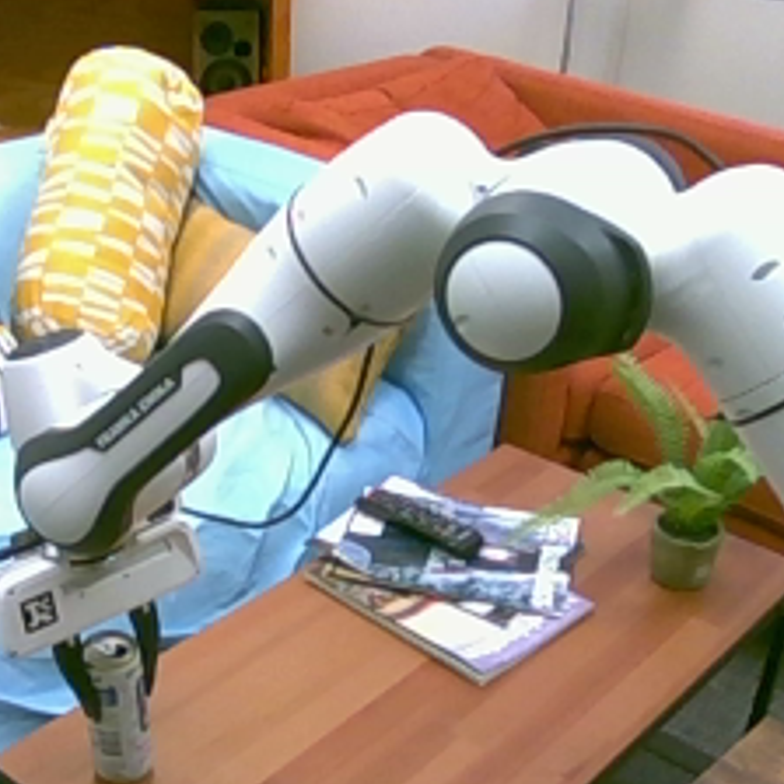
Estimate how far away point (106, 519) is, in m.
1.002
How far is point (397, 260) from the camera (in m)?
0.858
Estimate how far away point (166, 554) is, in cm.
122.9
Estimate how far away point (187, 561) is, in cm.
124.4
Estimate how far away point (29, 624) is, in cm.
117.4
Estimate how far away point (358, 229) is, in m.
0.855
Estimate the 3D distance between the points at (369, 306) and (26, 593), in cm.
42.2
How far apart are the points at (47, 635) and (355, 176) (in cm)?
50.3
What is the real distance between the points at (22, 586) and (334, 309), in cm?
40.1
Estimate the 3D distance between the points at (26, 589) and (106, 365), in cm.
20.5
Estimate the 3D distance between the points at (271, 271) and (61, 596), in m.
0.395
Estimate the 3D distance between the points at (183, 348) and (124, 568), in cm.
33.0
